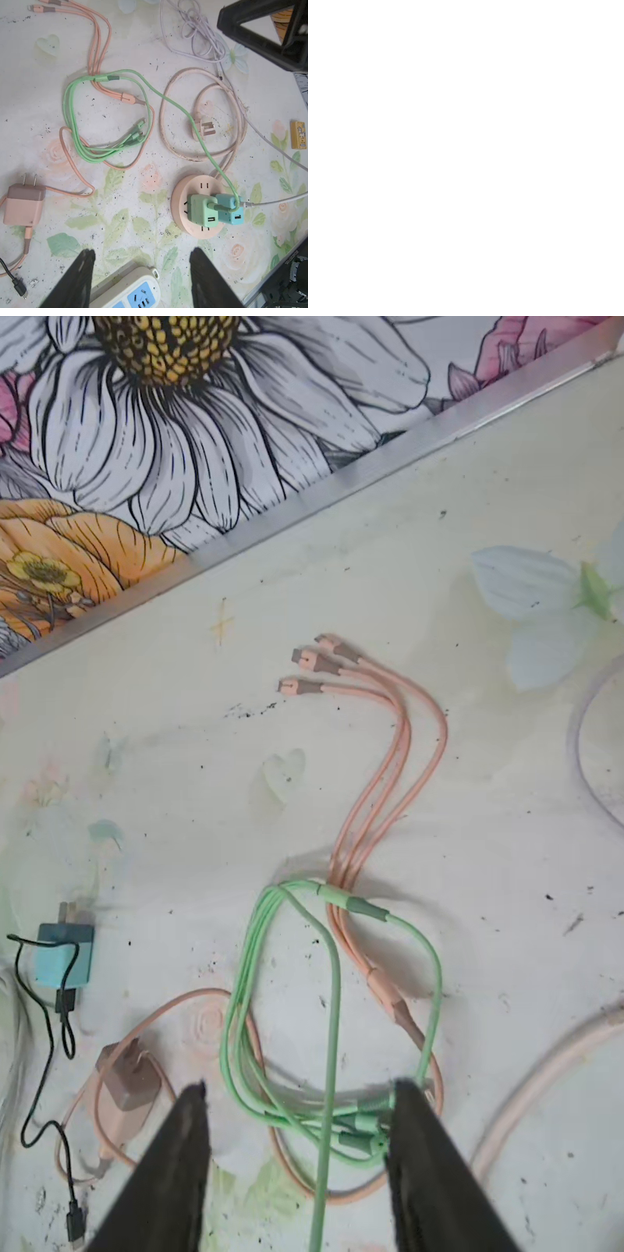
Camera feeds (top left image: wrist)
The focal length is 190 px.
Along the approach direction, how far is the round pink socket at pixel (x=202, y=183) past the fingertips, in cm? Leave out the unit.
21.2
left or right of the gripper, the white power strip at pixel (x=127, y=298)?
left
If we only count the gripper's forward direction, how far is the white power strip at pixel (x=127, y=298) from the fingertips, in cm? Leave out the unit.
9.7
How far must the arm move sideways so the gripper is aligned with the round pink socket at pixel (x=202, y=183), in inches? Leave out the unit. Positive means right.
4.2
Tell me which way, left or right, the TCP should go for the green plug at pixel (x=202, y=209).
right
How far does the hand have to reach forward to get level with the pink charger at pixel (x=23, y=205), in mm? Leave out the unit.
132
